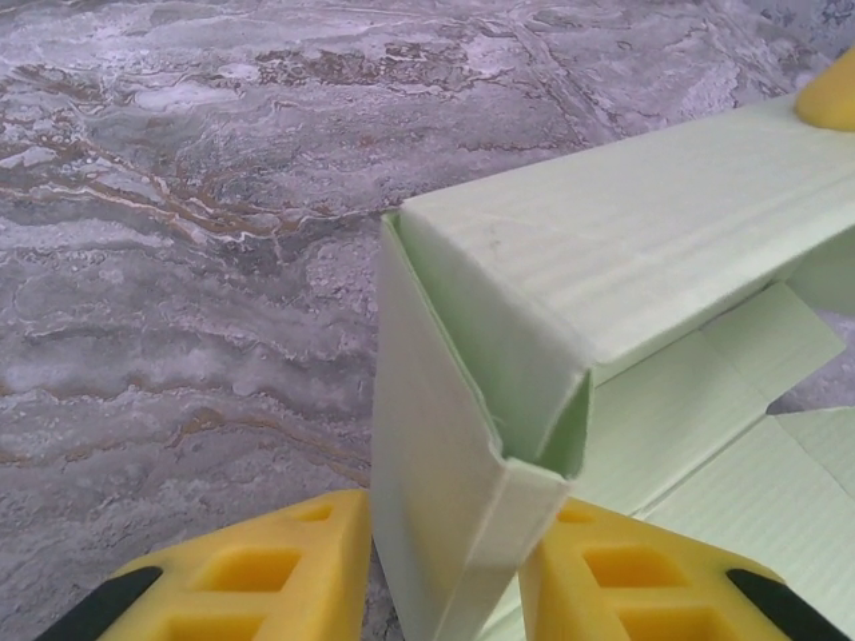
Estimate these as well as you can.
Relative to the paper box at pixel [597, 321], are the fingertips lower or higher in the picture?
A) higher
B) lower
B
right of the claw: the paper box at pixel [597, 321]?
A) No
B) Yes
B
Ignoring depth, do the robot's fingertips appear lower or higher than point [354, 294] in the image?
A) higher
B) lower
B
